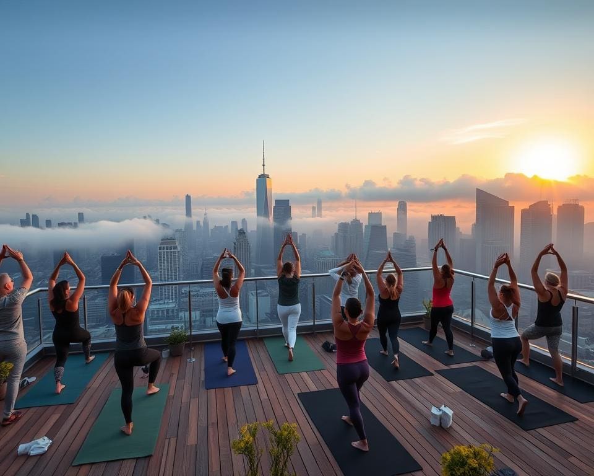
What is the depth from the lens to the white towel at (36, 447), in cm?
352.7
